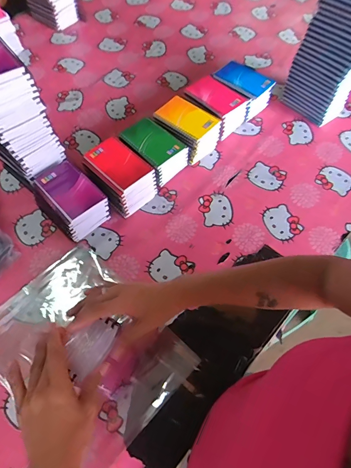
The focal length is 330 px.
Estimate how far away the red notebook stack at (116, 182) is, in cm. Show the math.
Edges: (97, 145), (146, 204)
True size ≈ 16.5 cm
Apparent size = √((146 - 97)² + (204 - 145)²) = 77 px
Distance from the camera = focal length × true size / apparent size = 330 × 16.5 / 77 = 70.7 cm
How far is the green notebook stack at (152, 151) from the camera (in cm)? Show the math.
Edges: (136, 122), (178, 173)
True size ≈ 15.0 cm
Apparent size = √((178 - 136)² + (173 - 122)²) = 66 px
Distance from the camera = focal length × true size / apparent size = 330 × 15.0 / 66 = 75.0 cm
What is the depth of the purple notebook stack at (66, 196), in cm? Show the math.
Edges: (44, 170), (97, 227)
True size ≈ 16.0 cm
Apparent size = √((97 - 44)² + (227 - 170)²) = 78 px
Distance from the camera = focal length × true size / apparent size = 330 × 16.0 / 78 = 67.7 cm
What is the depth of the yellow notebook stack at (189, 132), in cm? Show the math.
Edges: (171, 99), (212, 151)
True size ≈ 15.9 cm
Apparent size = √((212 - 171)² + (151 - 99)²) = 66 px
Distance from the camera = focal length × true size / apparent size = 330 × 15.9 / 66 = 79.5 cm
